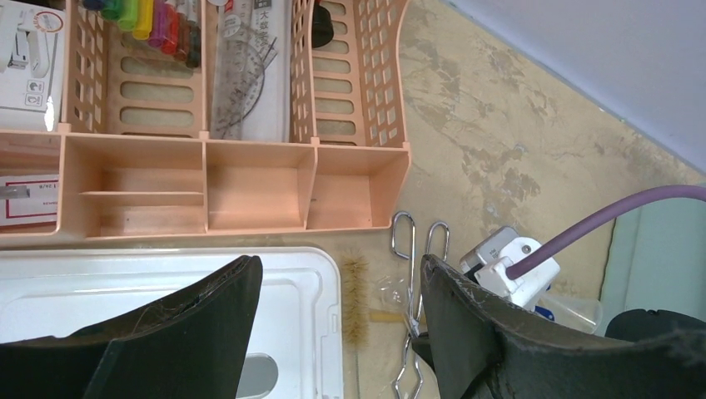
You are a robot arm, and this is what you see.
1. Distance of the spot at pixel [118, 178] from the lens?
approx. 11.4 inches
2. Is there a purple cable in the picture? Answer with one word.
Yes
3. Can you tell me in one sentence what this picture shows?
A dark two-fingered gripper hovers over a worn tabletop holding a peach-colored plastic organizer with colorful items in it, a white tray, a brush, metal tongs and a white plug on a purple cable.
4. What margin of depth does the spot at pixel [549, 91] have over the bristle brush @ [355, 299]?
approx. 6.3 inches
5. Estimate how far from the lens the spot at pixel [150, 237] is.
approx. 10.5 inches
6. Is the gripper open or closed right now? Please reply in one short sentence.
The gripper is open.
